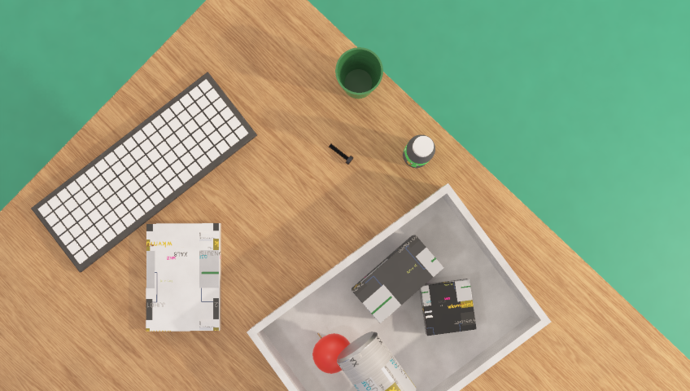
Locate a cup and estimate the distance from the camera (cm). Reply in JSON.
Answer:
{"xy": [359, 72], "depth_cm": 130.2}

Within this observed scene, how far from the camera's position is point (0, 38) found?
1968mm

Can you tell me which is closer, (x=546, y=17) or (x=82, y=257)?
(x=82, y=257)

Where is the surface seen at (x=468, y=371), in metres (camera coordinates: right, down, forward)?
(0.188, 0.269, 1.222)

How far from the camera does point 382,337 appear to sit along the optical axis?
128.0 centimetres

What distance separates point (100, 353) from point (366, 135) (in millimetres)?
552

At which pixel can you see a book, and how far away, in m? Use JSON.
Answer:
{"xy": [184, 277], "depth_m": 1.274}

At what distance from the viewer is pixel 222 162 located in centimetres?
129.5

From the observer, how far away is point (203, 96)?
50.69 inches

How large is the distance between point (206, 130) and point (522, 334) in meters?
0.587

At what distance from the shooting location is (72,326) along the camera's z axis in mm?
1285

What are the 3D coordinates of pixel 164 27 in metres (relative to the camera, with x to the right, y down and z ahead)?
(-0.443, -0.413, 1.969)

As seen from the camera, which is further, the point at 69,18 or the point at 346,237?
the point at 69,18

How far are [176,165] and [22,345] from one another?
1.245 ft

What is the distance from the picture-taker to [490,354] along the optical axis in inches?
48.32

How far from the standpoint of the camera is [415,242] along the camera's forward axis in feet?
4.001

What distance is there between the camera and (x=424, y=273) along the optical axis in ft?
3.993

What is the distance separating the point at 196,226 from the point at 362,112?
0.324m
